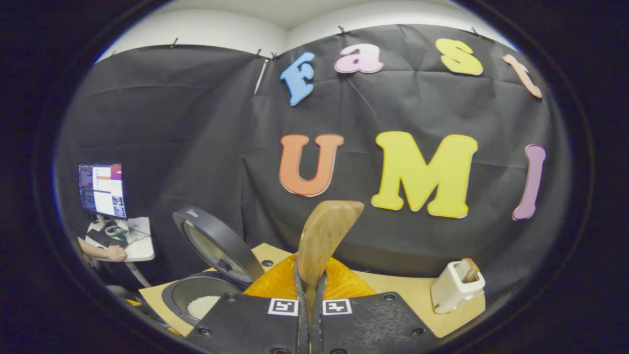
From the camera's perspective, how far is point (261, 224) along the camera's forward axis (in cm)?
97.3

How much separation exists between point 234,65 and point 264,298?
4.225ft

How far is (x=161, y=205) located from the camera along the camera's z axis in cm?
67.1

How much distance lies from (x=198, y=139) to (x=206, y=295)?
0.854 metres

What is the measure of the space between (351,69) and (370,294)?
0.873 m

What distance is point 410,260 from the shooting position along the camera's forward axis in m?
0.517

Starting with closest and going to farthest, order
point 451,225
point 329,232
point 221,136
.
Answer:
point 329,232
point 451,225
point 221,136

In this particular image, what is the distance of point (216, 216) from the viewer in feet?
2.995

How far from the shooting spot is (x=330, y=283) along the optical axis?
0.292 feet

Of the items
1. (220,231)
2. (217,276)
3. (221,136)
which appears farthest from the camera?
(221,136)

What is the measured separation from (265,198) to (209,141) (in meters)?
0.492

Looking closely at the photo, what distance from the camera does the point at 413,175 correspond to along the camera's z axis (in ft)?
1.747

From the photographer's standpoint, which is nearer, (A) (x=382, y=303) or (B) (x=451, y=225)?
(A) (x=382, y=303)

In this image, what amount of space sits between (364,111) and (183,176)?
94.2cm

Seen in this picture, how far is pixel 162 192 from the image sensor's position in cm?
66.8

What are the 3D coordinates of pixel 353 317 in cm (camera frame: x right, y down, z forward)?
(1.8, 6.8, 5.1)

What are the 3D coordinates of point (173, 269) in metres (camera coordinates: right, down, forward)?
(-0.912, 0.663, 0.698)

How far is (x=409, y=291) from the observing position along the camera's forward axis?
0.457m

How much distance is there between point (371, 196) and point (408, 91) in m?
0.483

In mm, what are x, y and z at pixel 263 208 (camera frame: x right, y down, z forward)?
(-291, 199, 963)

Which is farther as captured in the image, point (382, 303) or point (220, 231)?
point (220, 231)

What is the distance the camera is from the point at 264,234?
96.6 cm

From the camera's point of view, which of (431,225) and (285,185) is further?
(285,185)
